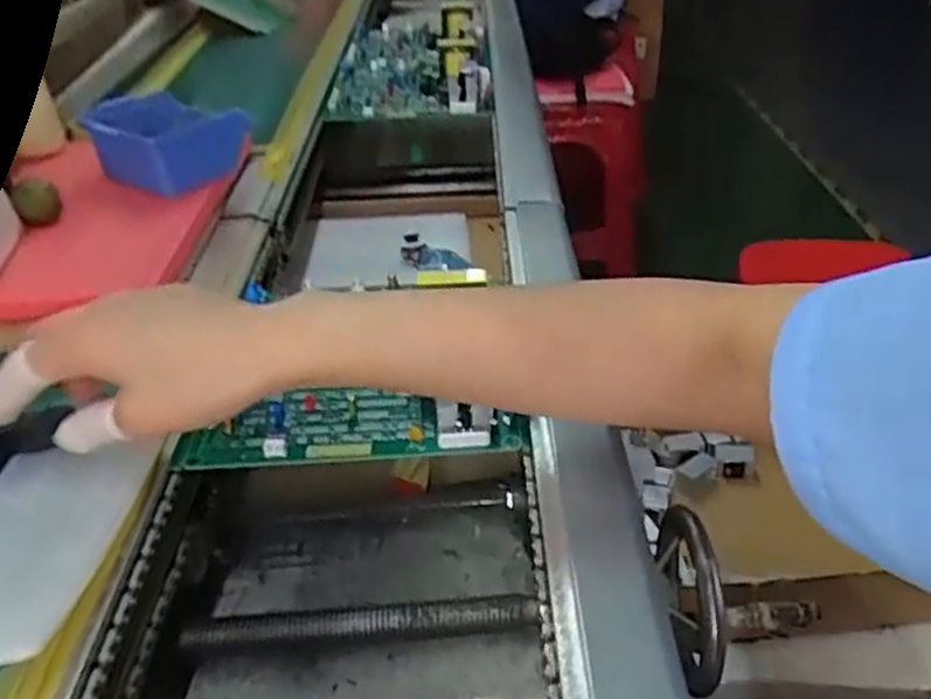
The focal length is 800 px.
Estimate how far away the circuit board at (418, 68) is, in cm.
100.1
